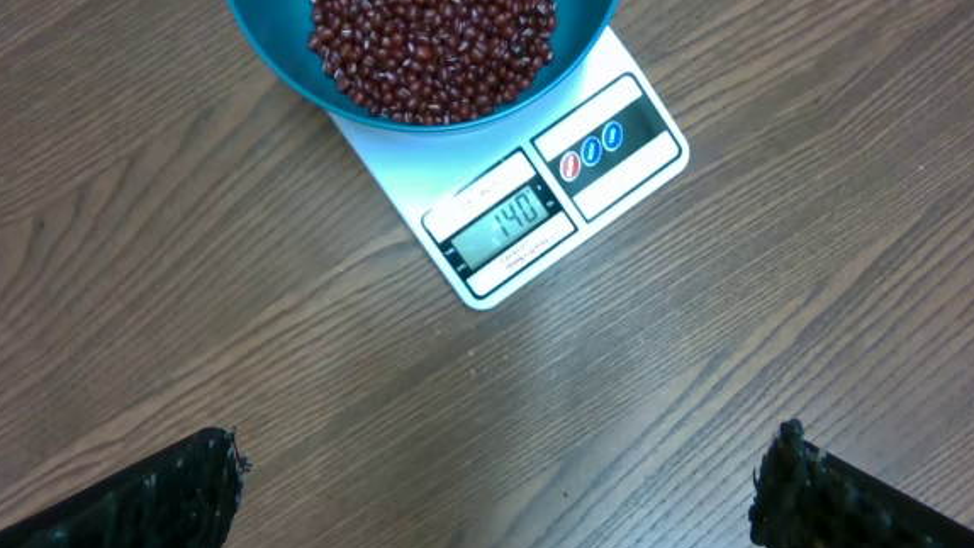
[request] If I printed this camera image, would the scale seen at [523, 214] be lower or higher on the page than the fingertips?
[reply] Higher.
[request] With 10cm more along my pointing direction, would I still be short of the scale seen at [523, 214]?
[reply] Yes.
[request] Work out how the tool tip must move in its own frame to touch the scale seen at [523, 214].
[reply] Right: 0.9cm, down: 3.6cm, forward: 21.4cm.
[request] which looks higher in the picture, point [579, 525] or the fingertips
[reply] The fingertips.
